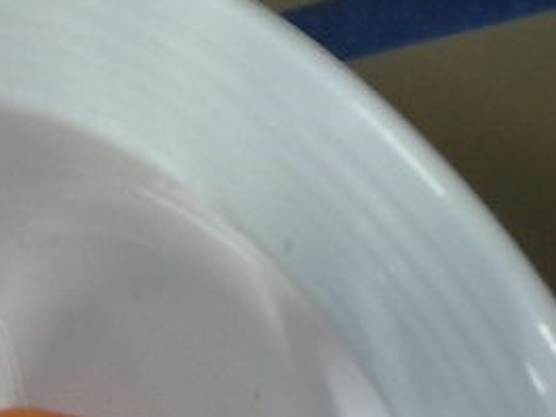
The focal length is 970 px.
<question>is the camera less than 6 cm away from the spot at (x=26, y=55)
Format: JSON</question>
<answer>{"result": false}</answer>
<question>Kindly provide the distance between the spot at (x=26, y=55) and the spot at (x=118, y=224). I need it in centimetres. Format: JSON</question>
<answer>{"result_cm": 3.7}</answer>
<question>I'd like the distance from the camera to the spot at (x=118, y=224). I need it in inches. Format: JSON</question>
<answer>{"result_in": 6.7}</answer>
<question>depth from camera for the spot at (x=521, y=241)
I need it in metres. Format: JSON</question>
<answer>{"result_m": 0.141}</answer>
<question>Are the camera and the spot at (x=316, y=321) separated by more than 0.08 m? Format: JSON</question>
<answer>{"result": true}</answer>
